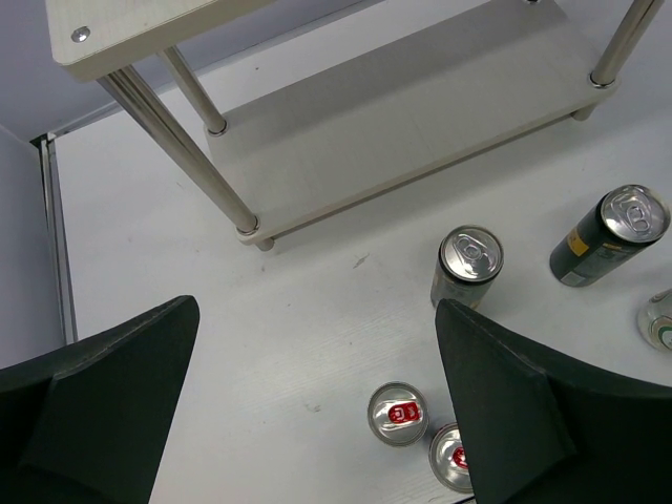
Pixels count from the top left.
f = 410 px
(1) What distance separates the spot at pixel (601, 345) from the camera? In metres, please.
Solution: From the viewpoint of this photo, the spot at pixel (601, 345) is 0.448 metres away.
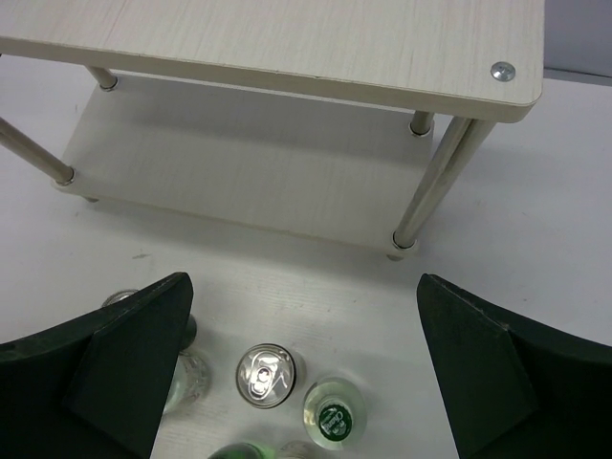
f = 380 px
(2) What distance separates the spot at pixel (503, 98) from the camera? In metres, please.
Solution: From the viewpoint of this photo, the spot at pixel (503, 98) is 0.183 metres away.
